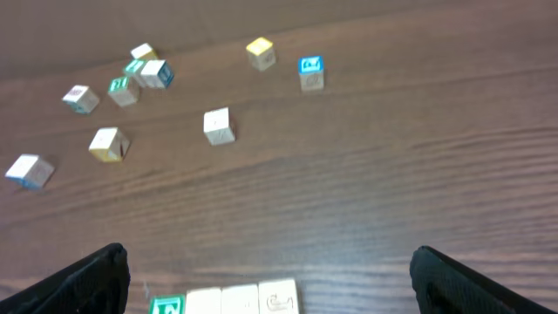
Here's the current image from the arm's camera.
The separation between the fingertips and the cream cube near column 30, row 171 measures 40.1cm.
Right now, the yellowish cube near column 260, row 51 is 35.3cm from the gripper tips.
